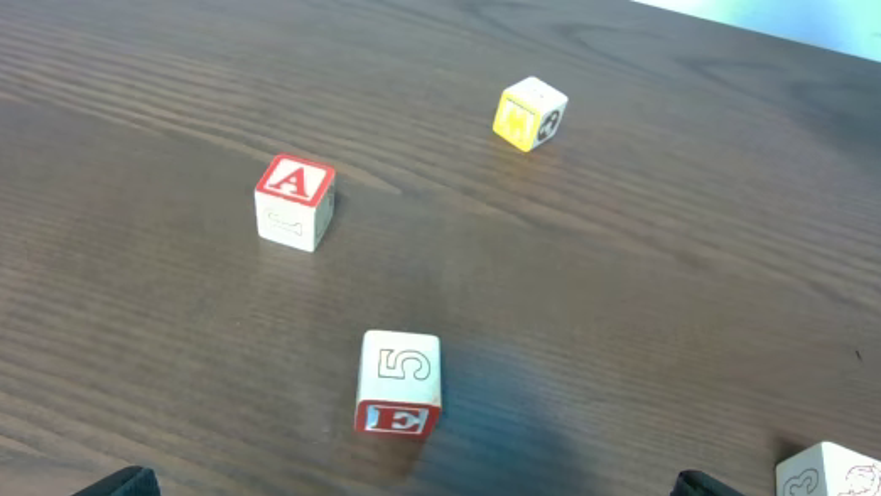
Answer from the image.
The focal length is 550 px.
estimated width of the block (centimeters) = 3.7
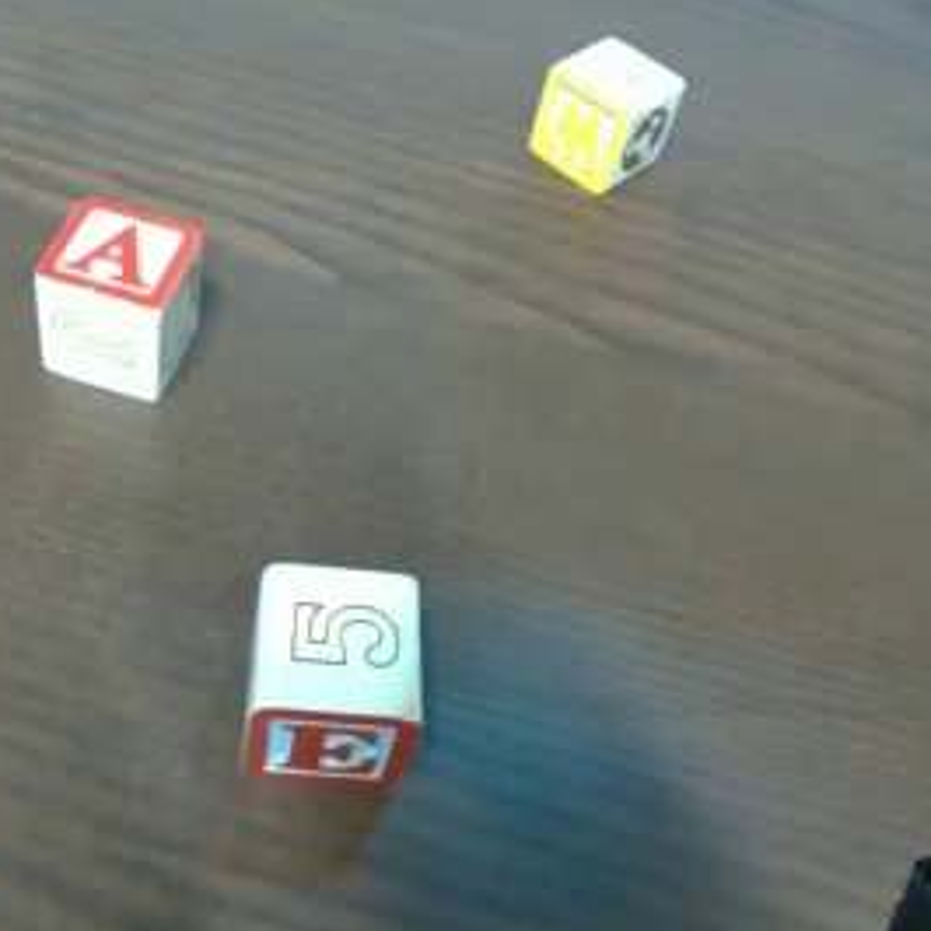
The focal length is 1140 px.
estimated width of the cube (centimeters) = 3.9
